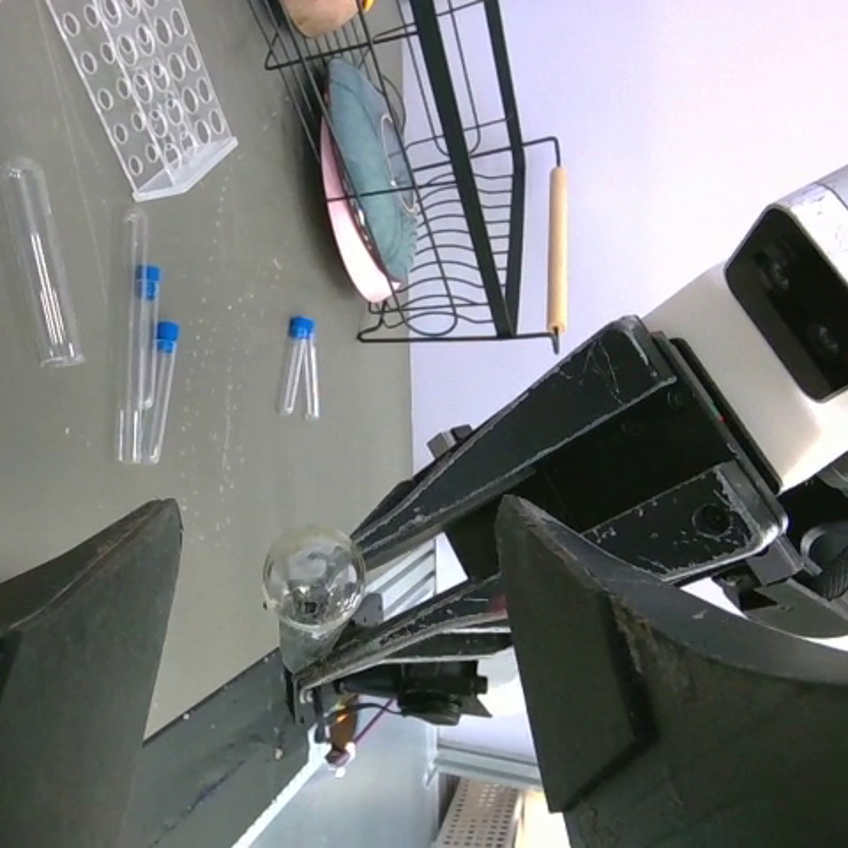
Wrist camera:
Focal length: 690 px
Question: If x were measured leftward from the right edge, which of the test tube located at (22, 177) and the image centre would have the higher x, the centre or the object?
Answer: The object

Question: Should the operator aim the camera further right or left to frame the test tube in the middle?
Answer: Left

